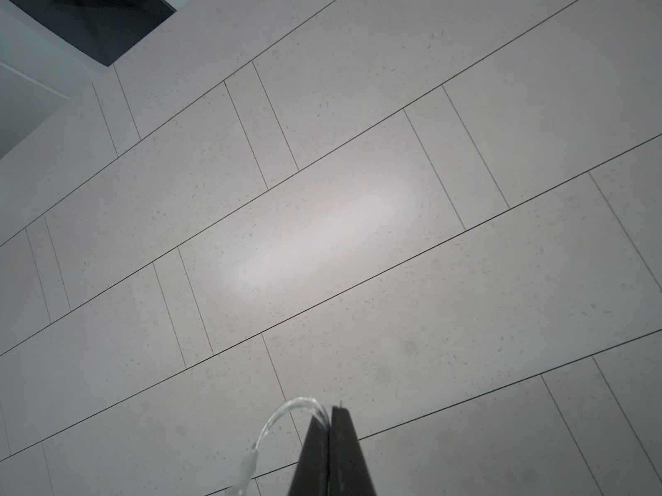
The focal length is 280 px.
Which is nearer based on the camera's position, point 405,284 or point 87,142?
point 405,284

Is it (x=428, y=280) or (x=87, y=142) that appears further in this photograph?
(x=87, y=142)

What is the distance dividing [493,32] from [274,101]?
0.202m

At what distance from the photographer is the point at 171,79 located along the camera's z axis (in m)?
0.322

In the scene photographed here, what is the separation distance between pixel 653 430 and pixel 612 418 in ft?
0.084

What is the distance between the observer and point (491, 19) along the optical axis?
0.243 metres

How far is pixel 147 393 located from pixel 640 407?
0.446 m

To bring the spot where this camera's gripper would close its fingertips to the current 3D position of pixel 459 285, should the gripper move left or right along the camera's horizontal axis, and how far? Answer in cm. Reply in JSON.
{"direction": "right", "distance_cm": 10.9}

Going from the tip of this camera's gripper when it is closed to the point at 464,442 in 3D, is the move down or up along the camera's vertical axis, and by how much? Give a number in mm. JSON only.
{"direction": "down", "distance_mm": 98}

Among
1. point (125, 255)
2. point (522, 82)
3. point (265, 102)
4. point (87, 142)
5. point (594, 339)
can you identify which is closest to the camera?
point (594, 339)

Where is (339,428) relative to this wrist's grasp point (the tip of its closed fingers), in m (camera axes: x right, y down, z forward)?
(0.002, -0.007, -0.016)

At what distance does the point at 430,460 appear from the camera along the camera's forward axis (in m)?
0.230

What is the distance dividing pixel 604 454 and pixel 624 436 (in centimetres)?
1.9

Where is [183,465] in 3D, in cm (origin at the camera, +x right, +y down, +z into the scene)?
(-15.4, 21.2, 28.2)

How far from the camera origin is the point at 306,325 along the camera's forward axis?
0.861 feet

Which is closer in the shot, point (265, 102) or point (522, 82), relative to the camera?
point (522, 82)

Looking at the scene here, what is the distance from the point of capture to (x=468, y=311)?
0.234 m

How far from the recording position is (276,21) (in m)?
0.295

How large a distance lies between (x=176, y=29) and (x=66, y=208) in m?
0.244

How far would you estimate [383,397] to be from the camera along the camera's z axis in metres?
0.246

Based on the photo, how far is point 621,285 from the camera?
21.0 cm

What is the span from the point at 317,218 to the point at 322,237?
18 millimetres

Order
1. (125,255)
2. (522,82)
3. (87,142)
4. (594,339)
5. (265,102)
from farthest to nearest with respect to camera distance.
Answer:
1. (87,142)
2. (125,255)
3. (265,102)
4. (522,82)
5. (594,339)

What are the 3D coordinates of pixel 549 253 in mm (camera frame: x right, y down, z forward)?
(176, 4, 223)

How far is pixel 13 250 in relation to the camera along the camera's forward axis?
368mm

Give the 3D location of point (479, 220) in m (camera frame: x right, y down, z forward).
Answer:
(0.125, -0.021, 0.235)

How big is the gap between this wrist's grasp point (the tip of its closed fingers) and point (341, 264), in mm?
171
